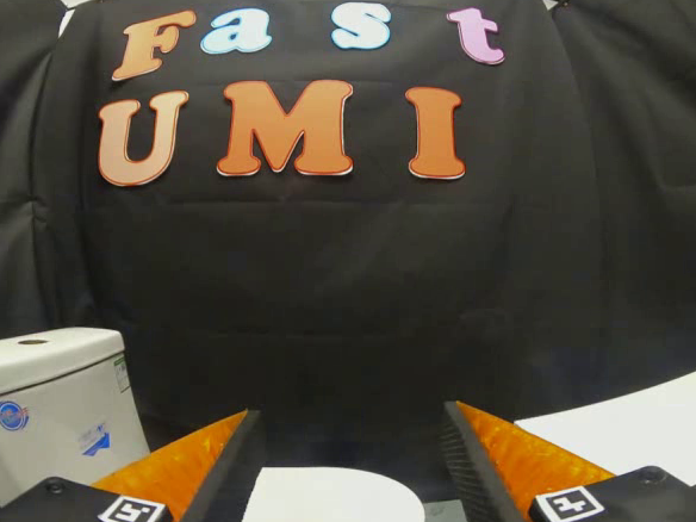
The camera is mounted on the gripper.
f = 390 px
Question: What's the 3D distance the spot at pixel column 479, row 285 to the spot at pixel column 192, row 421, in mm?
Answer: 1027

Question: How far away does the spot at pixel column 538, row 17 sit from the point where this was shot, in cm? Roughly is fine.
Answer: 114

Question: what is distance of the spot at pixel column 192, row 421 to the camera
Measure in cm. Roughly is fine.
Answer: 110

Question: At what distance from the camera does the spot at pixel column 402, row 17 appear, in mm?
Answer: 1115

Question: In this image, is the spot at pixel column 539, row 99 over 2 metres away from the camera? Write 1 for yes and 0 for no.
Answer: 0

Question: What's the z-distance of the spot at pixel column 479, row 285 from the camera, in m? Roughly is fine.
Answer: 1.10

